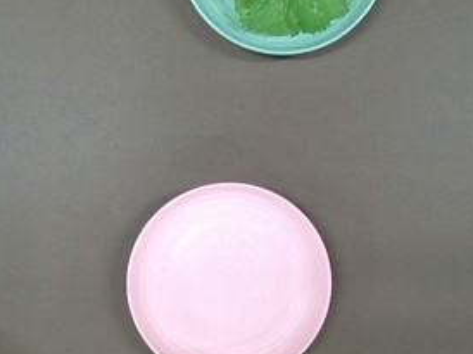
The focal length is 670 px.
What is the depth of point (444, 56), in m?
0.65
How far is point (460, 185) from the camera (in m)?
0.66
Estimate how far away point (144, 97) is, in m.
0.66
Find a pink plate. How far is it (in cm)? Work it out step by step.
Pixel: (227, 284)
Edge pixels: (126, 284), (332, 284)
Apparent span = 332 - 126 = 206 px
Actual span ≈ 20.2 cm
Distance = focal length × actual span / apparent span = 670 × 20.2 / 206 = 65.7 cm
